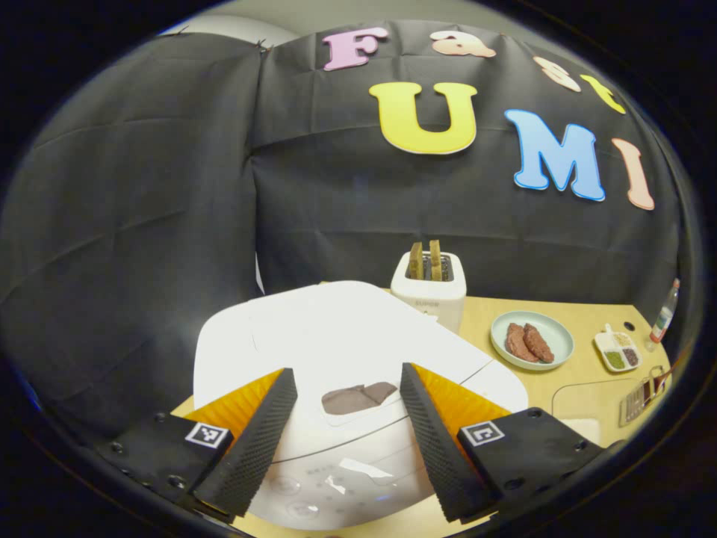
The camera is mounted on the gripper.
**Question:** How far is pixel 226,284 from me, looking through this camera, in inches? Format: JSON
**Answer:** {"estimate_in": 29.8}

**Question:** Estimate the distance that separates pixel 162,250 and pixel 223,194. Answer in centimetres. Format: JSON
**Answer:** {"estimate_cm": 32.3}

